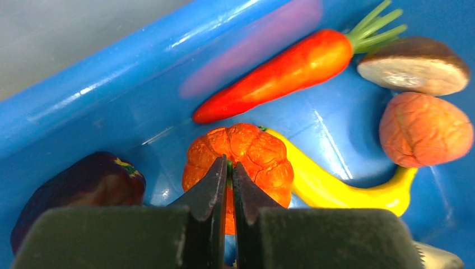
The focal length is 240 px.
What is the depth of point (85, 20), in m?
0.206
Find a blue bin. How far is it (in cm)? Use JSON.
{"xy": [63, 128], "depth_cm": 10.0}
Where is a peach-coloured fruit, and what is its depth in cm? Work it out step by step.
Position in the image: (426, 128)
Edges: (426, 94), (426, 165)
Size in pixels = 165 − 94 = 71 px
Physical size ≈ 5.7 cm
Depth = focal length × physical size ÷ size in pixels = 240 × 5.7 ÷ 71 = 19.3 cm
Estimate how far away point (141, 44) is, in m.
0.091
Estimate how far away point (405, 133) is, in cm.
19.8
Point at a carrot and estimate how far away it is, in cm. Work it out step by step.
Position in the image: (315, 59)
Edges: (193, 120), (393, 20)
Size in pixels = √((393 − 193)² + (120 − 20)²) = 224 px
Physical size ≈ 18.8 cm
Depth = focal length × physical size ÷ size in pixels = 240 × 18.8 ÷ 224 = 20.1 cm
